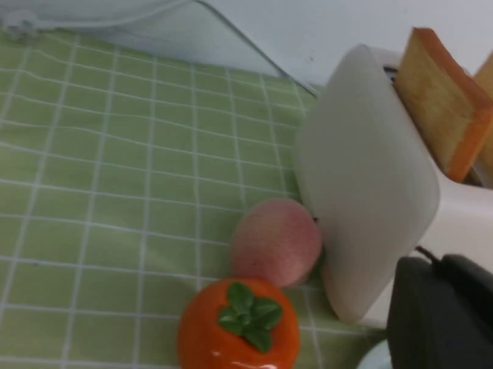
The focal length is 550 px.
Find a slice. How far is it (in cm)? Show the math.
Pixel: (450, 107)
Endpoints: (415, 124), (470, 77)
Span in pixels = sqrt((470 - 415)^2 + (124 - 77)^2) = 72 px
True span ≈ 5.6 cm
Distance from the camera = focal length * true span / span in pixels = 550 * 5.6 / 72 = 42.8 cm
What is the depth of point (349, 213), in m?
0.457
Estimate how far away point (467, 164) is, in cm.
38.9
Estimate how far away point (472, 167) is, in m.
0.415
